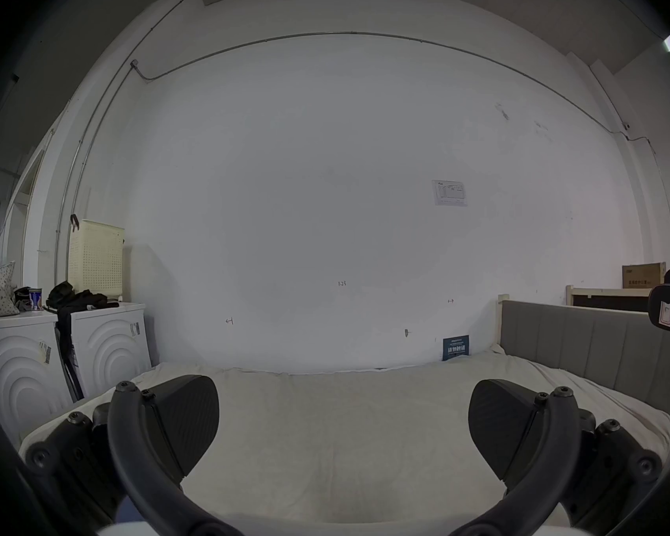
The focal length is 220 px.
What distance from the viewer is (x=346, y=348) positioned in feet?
3.749

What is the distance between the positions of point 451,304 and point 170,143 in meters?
2.250

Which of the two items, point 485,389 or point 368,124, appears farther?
point 368,124

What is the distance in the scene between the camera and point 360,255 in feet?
3.834

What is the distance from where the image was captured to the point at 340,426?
23.61 inches

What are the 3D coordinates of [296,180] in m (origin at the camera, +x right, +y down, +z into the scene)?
(-0.224, -0.494, 1.198)

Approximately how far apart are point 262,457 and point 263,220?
1.091 metres

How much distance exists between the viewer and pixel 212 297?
117.6 centimetres

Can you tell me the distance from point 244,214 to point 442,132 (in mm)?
1358

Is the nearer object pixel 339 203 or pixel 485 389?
pixel 485 389

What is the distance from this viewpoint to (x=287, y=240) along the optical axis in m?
1.181

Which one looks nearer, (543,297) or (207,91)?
(543,297)

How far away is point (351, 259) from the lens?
116.8 cm

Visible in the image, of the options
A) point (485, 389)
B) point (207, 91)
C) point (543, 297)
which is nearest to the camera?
point (485, 389)

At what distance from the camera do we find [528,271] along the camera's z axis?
3.735 ft

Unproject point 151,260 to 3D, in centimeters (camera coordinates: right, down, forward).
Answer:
(-124.9, -5.1, 120.0)

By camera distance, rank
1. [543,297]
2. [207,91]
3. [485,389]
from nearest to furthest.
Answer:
[485,389] < [543,297] < [207,91]

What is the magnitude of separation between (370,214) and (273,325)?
0.797 meters

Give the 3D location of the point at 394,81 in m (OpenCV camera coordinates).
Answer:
(0.414, -1.369, 1.227)

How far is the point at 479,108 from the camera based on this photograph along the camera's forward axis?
121.1cm

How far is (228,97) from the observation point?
124.8cm

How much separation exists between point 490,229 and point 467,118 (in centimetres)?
85.3

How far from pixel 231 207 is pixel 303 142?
576mm
